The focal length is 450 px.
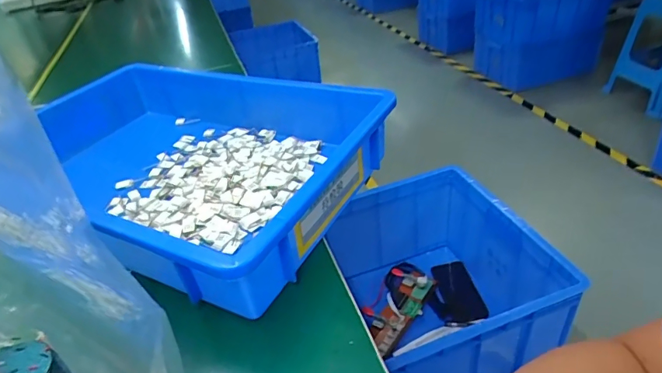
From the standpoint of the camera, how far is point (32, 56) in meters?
1.608

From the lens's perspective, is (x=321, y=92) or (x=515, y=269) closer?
(x=321, y=92)

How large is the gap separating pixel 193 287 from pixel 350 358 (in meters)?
0.134

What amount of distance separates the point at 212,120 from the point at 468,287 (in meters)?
0.708

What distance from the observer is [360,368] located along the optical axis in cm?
31.2

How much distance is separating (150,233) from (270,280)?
9.8 cm

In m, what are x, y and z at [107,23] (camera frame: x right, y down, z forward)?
(-0.846, -0.616, 1.688)

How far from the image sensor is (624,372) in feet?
0.968

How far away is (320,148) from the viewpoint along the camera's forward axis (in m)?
0.536

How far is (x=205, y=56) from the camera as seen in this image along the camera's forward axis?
248.5cm

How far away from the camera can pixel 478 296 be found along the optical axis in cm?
100.5

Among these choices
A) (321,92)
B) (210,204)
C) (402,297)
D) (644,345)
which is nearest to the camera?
(644,345)

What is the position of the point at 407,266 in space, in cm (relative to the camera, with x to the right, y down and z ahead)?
(18.0, 18.9, 104.9)

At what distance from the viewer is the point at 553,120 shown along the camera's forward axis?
230.3 cm

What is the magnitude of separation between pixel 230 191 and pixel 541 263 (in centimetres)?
60.0

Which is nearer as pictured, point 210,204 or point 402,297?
point 210,204

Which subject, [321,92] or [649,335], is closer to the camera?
[649,335]

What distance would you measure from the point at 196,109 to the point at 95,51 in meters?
1.298

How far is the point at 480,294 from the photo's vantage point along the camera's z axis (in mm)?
1005

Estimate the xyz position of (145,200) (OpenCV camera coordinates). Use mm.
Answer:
(-204, 15, 491)

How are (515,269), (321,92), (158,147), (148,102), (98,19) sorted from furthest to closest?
(98,19), (515,269), (148,102), (158,147), (321,92)

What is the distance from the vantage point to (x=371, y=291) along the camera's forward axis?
1.025 m

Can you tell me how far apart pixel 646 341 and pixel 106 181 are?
0.551 meters
